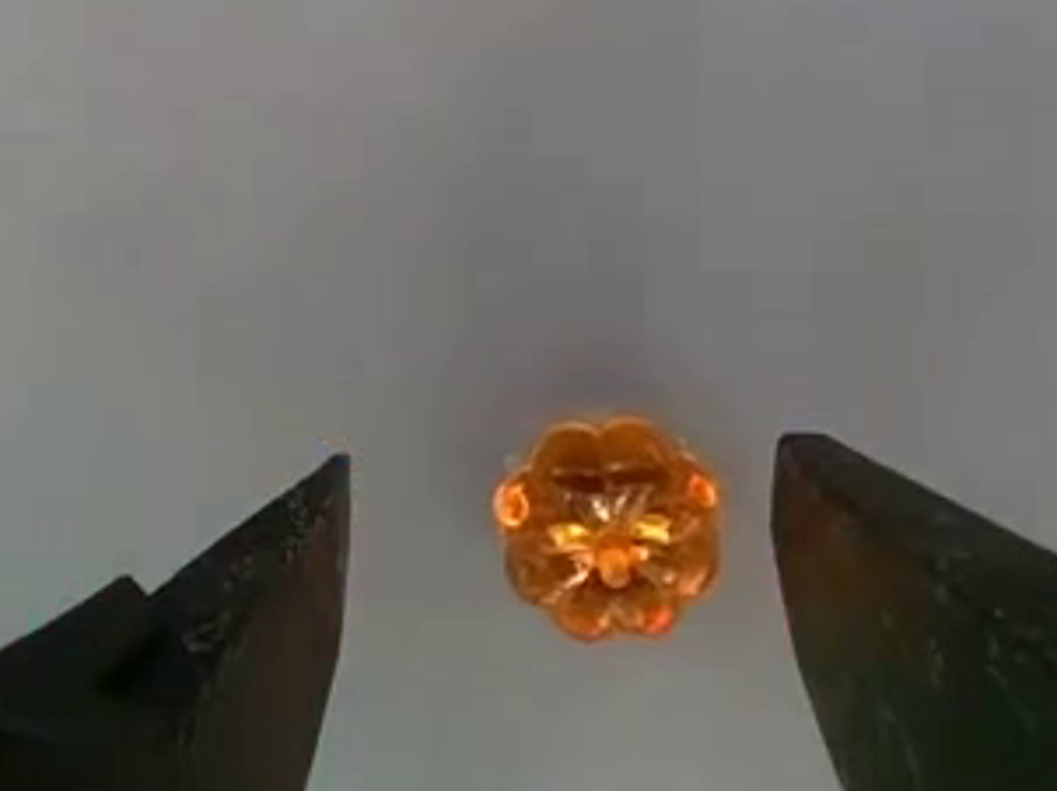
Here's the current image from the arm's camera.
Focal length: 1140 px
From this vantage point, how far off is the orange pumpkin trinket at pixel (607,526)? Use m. The depth is 0.116 meters.
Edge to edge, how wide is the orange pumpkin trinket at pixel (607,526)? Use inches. About 0.9 inches across.
